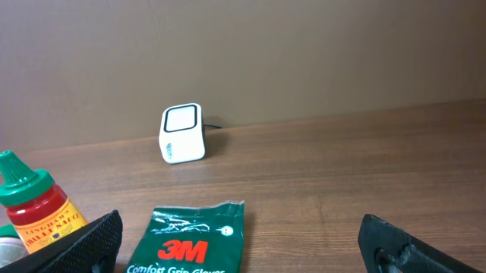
The horizontal offset in the image from the tool tip to the scanner at (182, 133) is 121 millimetres left.
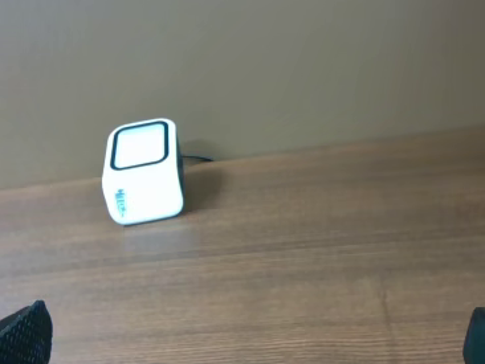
The horizontal offset in the image from the tool tip to the scanner at (143, 172) is 136 millimetres left.
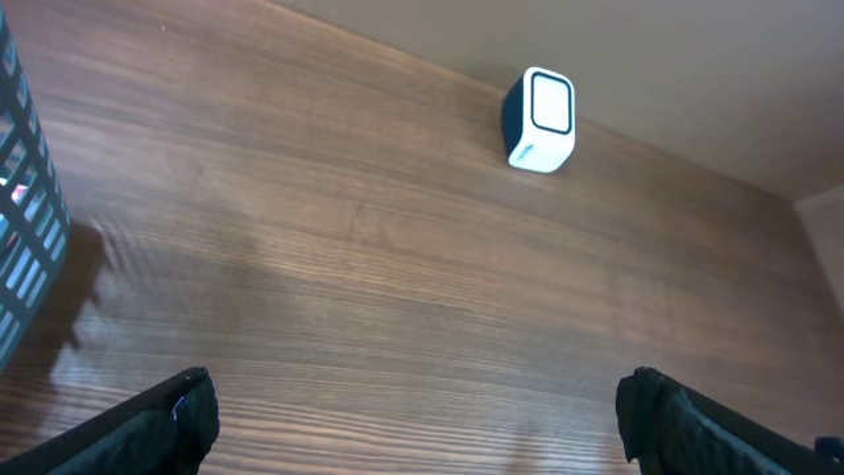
The horizontal offset in the image from the tool tip to the basket at (20, 251) is 247 millimetres left.
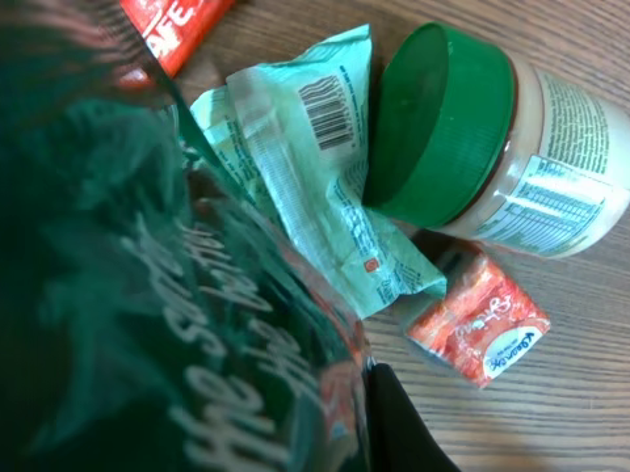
The horizontal offset in the image from the tool tip to the green-lidded jar at (507, 144) is 46 millimetres right.
